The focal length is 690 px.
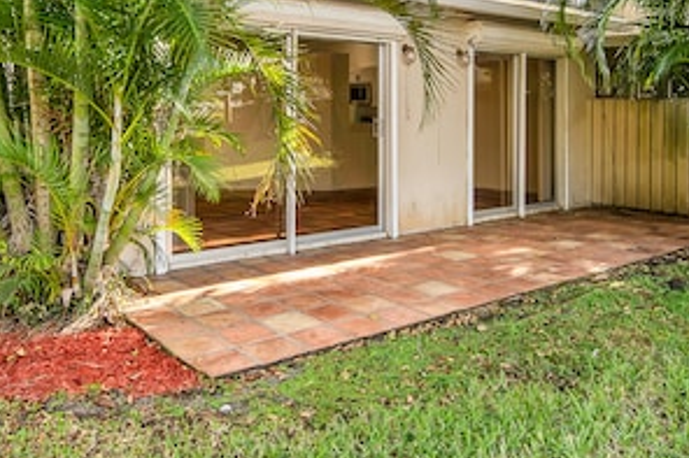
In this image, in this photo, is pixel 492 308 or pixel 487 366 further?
pixel 492 308

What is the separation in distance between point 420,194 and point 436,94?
1.38m

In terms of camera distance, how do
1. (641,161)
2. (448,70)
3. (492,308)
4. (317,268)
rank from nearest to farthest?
(492,308), (317,268), (448,70), (641,161)

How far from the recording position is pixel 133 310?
228 inches

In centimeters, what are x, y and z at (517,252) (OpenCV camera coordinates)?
(199, 23, 802)

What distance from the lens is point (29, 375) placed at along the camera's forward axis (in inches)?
177

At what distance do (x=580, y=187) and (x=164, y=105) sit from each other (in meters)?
8.24

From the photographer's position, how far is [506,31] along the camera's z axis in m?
9.59

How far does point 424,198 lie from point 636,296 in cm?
348

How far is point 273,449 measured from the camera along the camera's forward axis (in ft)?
11.7

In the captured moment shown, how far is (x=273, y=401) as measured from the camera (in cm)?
418

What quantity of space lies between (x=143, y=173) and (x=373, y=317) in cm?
214

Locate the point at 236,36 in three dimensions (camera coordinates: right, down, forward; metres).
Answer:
(-0.76, -1.36, 4.63)

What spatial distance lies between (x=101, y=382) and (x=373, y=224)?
4.91 meters

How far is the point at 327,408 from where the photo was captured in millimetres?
4074

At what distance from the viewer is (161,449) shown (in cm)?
359

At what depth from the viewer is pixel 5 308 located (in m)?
5.23

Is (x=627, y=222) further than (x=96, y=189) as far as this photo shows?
Yes

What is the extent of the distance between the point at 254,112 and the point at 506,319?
285 cm

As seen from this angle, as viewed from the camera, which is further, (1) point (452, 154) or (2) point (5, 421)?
(1) point (452, 154)

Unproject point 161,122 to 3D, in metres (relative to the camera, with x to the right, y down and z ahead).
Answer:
(-1.39, -0.83, 5.12)

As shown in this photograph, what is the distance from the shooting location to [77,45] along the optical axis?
4.41 m

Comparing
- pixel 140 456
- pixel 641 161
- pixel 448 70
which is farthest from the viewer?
pixel 641 161
